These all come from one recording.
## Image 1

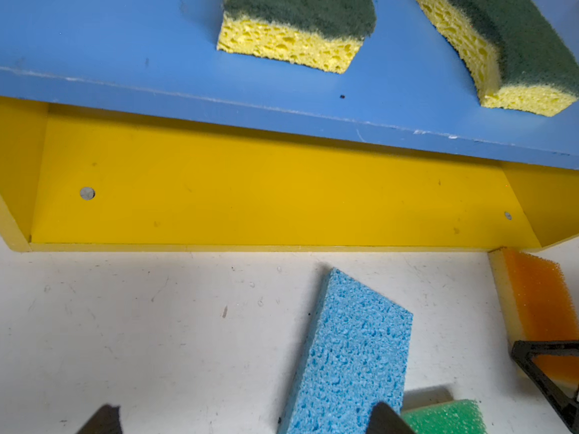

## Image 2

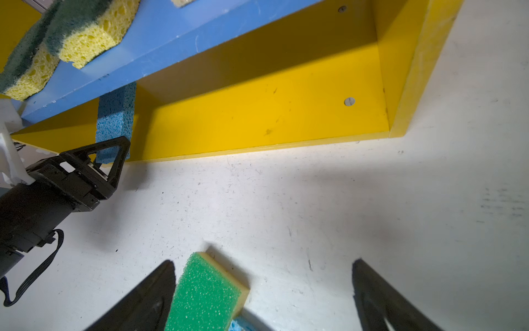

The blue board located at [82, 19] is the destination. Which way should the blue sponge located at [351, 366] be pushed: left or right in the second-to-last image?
left

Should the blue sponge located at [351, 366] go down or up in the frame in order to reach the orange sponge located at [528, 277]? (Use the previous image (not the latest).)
up

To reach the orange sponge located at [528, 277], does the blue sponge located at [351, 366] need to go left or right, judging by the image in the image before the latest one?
right

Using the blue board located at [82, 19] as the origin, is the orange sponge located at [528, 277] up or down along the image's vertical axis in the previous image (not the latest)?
down

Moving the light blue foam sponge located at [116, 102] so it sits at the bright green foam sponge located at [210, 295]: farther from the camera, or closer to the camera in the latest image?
closer

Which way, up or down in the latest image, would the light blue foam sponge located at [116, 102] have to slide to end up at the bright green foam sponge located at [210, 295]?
down

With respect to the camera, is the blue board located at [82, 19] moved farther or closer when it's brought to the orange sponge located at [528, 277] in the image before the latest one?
farther

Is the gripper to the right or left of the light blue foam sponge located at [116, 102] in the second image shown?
right

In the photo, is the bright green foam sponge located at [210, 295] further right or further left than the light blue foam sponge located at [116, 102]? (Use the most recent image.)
right

